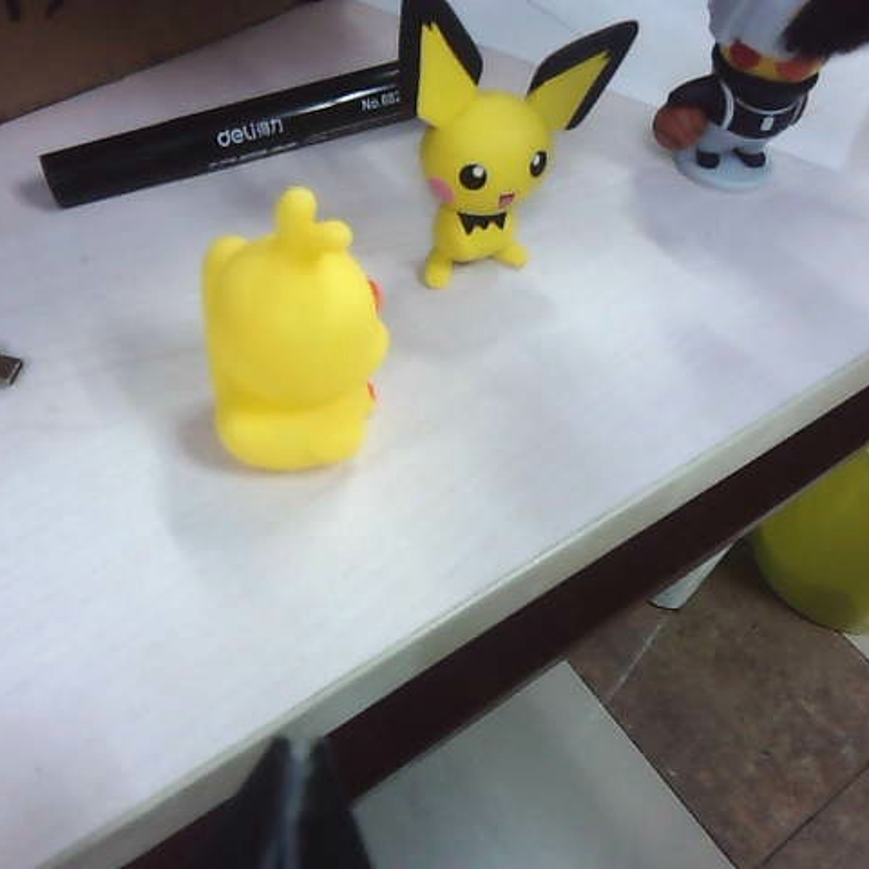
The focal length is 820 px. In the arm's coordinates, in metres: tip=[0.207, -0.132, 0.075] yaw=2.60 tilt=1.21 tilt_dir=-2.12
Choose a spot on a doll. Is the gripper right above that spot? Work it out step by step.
Doll: pixel (739, 109)
Going straight down, the gripper lands: below the picture
Gap right in the picture: about 0.110 m
Gap up in the picture: about 0.197 m
Picture right, in the arm's axes = (cos(yaw), sin(yaw)) = (cos(2.60), sin(2.60)) = (-0.857, 0.516)
Picture up, in the arm's axes = (-sin(yaw), cos(yaw)) = (-0.516, -0.857)
Move = gap right * picture right + gap up * picture up = 0.110 * (-0.857, 0.516) + 0.197 * (-0.516, -0.857) = (-0.196, -0.112) m
Target = tip + move = (0.207, -0.132) + (-0.196, -0.112) = (0.011, -0.244) m
Length of the move = sqrt((-0.196)^2 + (-0.112)^2) = 0.226 m
Lined up (within 0.02 m)? 0.226 >= 0.02, so no
